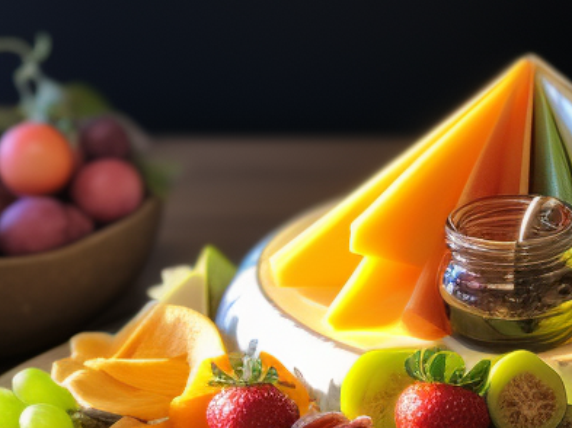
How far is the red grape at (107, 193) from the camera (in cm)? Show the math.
Endpoints: (70, 189), (144, 189)
Actual size ≈ 3.6 cm
Apparent size = 144 − 70 = 74 px
Focal length ≈ 2100 px
Depth = focal length × actual size ÷ apparent size = 2100 × 3.6 ÷ 74 = 102.2 cm
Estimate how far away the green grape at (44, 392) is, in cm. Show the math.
Endpoints: (11, 390), (76, 401)
Actual size ≈ 2.7 cm
Apparent size = √((76 − 11)² + (401 − 390)²) = 66 px
Depth = focal length × actual size ÷ apparent size = 2100 × 2.7 ÷ 66 = 85.9 cm
